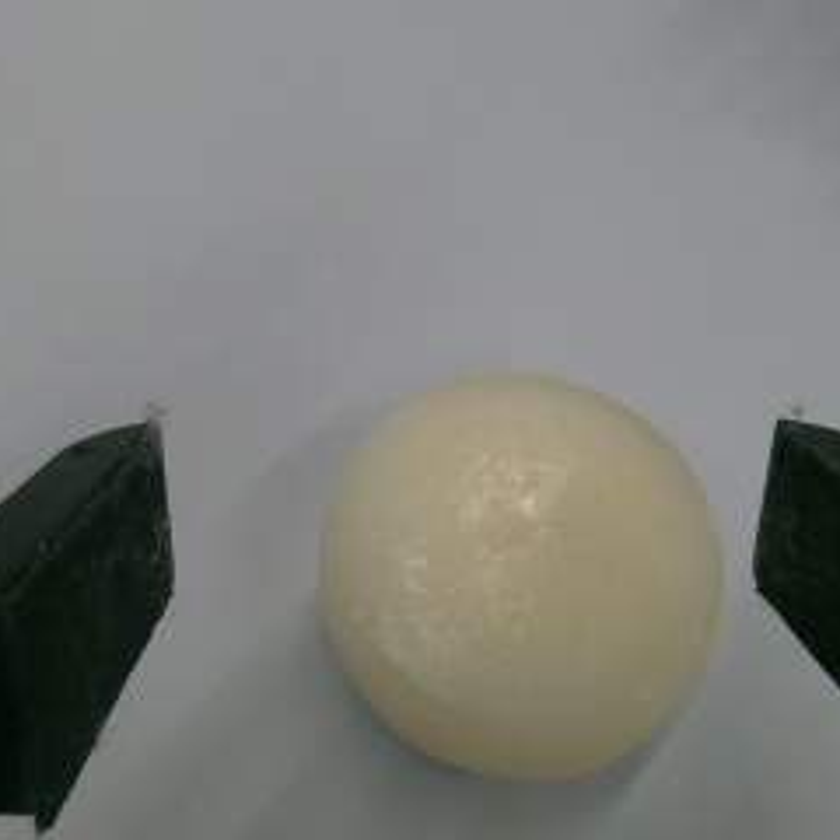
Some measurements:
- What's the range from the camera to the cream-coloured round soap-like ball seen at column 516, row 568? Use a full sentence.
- In camera coordinates, the cream-coloured round soap-like ball seen at column 516, row 568 has a depth of 116 mm.
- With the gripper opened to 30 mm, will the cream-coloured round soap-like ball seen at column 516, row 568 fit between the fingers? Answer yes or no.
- No
